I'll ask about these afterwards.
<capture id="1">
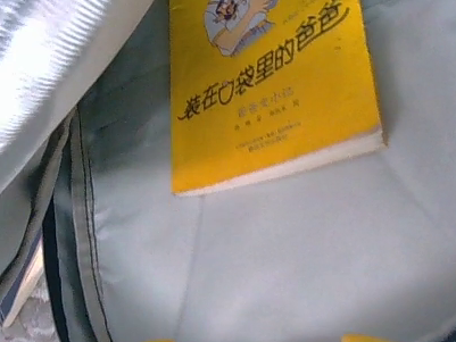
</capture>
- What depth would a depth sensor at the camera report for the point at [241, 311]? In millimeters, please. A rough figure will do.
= 252
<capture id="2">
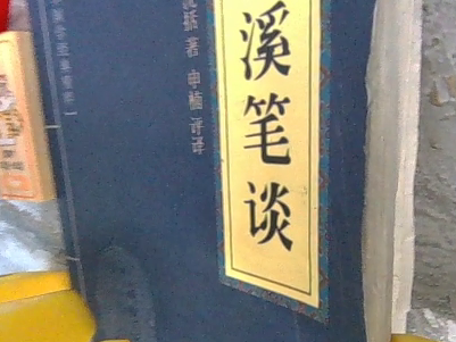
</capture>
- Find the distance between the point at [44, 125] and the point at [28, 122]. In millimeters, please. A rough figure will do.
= 5
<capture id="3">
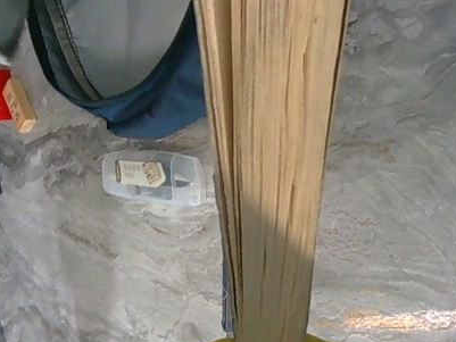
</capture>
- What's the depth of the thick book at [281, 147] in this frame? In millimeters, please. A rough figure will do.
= 62
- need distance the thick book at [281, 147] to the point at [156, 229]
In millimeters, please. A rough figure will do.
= 382
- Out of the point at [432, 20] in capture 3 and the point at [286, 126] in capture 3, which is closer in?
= point at [286, 126] in capture 3
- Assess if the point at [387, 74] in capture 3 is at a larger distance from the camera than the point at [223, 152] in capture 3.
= Yes.
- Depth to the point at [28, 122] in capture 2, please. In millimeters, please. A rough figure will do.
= 160
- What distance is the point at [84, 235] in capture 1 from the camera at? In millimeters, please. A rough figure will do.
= 311
